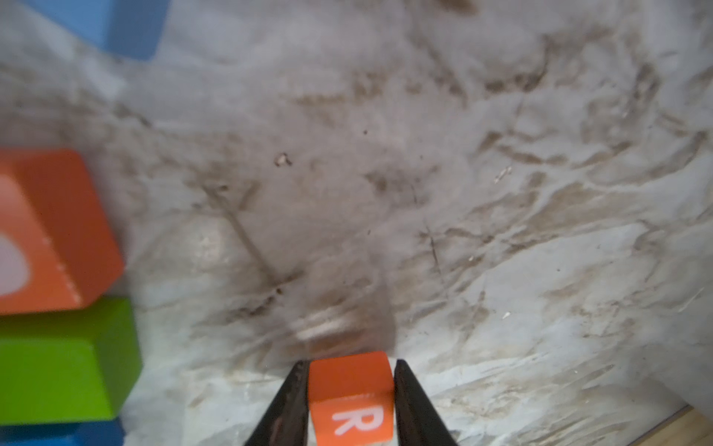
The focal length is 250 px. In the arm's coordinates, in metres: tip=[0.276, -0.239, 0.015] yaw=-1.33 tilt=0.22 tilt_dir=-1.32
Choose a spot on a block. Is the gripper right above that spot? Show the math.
Block: pixel (60, 256)
Spot straight below the gripper: (352, 374)
Offset right in the picture ≈ -0.060 m
Offset up in the picture ≈ 0.063 m
Picture right, in the arm's axes = (cos(yaw), sin(yaw)) = (cos(-1.33), sin(-1.33)) = (0.238, -0.971)
Picture up, in the arm's axes = (-sin(yaw), cos(yaw)) = (0.971, 0.238)
Move = offset right * picture right + offset up * picture up = -0.060 * (0.238, -0.971) + 0.063 * (0.971, 0.238) = (0.047, 0.073) m
Target = tip + move = (0.276, -0.239) + (0.047, 0.073) = (0.323, -0.166) m
Distance to move = sqrt(0.047^2 + 0.073^2) = 0.087 m
Lined up (within 0.02 m)? 0.087 >= 0.02, so no
